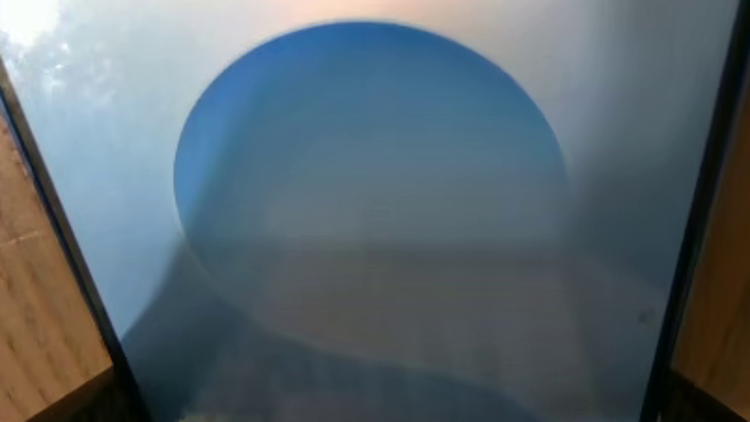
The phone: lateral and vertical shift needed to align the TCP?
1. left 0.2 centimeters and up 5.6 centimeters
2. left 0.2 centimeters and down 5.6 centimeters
1
